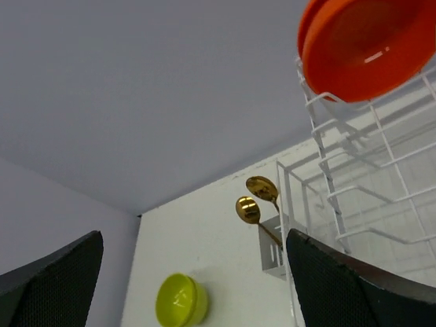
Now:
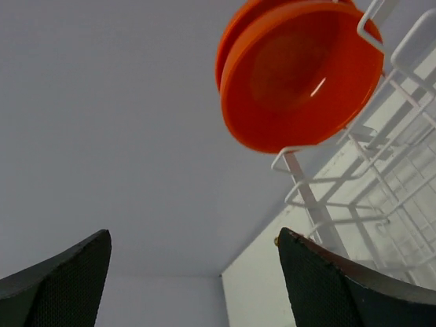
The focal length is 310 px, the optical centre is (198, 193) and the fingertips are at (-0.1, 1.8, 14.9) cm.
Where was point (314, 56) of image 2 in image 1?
[386, 29]
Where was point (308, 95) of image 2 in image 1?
[363, 60]
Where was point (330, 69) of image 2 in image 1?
[391, 46]
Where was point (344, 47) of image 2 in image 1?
[413, 31]
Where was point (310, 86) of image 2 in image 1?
[368, 52]
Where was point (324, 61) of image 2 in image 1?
[390, 37]
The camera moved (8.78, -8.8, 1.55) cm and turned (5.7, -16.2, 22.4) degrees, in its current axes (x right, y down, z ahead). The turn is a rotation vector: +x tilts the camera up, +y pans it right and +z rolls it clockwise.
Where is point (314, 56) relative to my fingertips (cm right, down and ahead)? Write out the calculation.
Same point in image 1: (386, 29)
Lens distortion: small
Corrected for the turn = (386, 29) rotated by (-5.7, 16.2, -22.4) degrees = (422, -46)
Shift in x = 422 - 314 = 108 px
Pixels from centre = 422 - 198 = 224 px
Depth = (focal length * move right - pixels from centre * move ahead) / shift = (310 * 8.78 - 224 * 1.55) / 108 = (2721.8 - 347.2) / 108 = 2374.6 / 108 = 22.0 cm
Right of the camera ≈ 8.3 cm
Down from the camera ≈ -9.8 cm
Offset = (right, down, depth) - fingertips = (8.3, -9.8, 22.0) - (-0.1, 1.8, 14.9) = (8.4, -11.6, 7.1) cm
If I closed now, would that point be between the fingertips? no
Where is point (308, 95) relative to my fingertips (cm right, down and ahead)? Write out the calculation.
Same point in image 1: (363, 60)
Lens distortion: small
Corrected for the turn = (363, 60) rotated by (-5.7, 16.2, -22.4) degrees = (410, -3)
Shift in x = 410 - 308 = 102 px
Pixels from centre = 410 - 198 = 212 px
Depth = (focal length * move right - pixels from centre * move ahead) / shift = (310 * 8.78 - 212 * 1.55) / 102 = (2721.8 - 328.6) / 102 = 2393.2 / 102 = 23.5 cm
Right of the camera = (x - centre x) * depth / focal length = (308 - 198) * 23.5 / 310 = 8.3 cm
Down from the camera = (y - centre y) * depth / focal length = (95 - 193) * 23.5 / 310 = -7.4 cm
Offset = (right, down, depth) - fingertips = (8.3, -7.4, 23.5) - (-0.1, 1.8, 14.9) = (8.4, -9.2, 8.6) cm
If I closed now, would that point be between the fingertips? no
